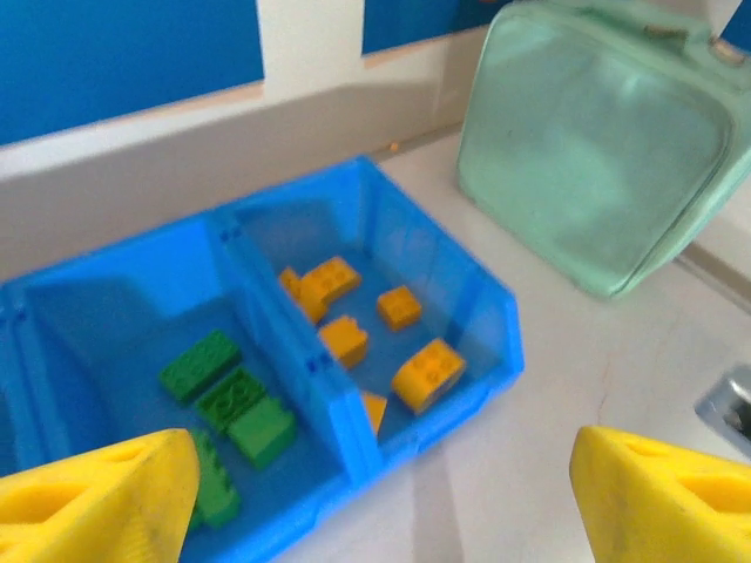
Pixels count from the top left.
claw tip to the tray at [469, 293] distance - 0.292 metres
